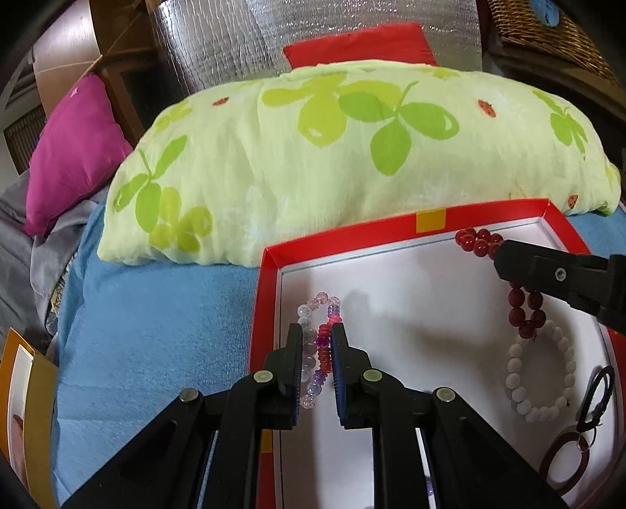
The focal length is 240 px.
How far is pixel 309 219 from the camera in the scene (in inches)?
6.76

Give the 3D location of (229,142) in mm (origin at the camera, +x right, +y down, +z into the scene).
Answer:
(-65, -98, 161)

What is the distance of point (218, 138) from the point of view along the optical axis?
16.2 cm

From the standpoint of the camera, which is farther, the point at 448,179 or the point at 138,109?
the point at 138,109

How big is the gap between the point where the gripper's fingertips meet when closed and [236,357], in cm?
6.5

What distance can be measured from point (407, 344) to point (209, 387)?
135mm

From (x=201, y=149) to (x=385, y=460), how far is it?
21.6cm

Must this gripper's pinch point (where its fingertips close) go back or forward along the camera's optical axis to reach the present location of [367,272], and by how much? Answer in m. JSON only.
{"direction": "forward", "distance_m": 0.038}

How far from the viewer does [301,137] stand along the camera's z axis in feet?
0.503

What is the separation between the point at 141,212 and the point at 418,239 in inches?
9.30

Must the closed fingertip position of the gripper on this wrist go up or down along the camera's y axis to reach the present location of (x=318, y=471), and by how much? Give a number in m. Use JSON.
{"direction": "down", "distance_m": 0.074}

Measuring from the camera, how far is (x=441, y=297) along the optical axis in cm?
14.2

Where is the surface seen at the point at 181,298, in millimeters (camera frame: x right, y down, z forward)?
(-127, 28, 206)

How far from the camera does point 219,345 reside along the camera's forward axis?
165 mm

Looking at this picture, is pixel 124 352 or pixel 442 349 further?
pixel 124 352

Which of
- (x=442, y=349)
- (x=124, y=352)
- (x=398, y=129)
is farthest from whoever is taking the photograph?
(x=124, y=352)

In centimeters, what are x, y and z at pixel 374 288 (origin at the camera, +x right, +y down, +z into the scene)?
(4.2, 1.3, 16.0)

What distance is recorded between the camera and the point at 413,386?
0.372 feet

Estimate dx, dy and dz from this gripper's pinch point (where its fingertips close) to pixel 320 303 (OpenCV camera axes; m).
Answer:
(0.005, -0.012, 0.024)

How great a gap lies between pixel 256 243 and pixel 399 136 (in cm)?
13.3

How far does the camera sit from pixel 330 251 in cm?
17.8

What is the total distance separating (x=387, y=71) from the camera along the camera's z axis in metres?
0.155

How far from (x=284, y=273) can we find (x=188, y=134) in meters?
0.156

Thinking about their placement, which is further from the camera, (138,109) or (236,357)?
(138,109)

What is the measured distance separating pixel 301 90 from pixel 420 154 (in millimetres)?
108

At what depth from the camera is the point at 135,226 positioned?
0.171 metres

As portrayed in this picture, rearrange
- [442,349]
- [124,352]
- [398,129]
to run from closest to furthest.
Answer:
[442,349] → [398,129] → [124,352]
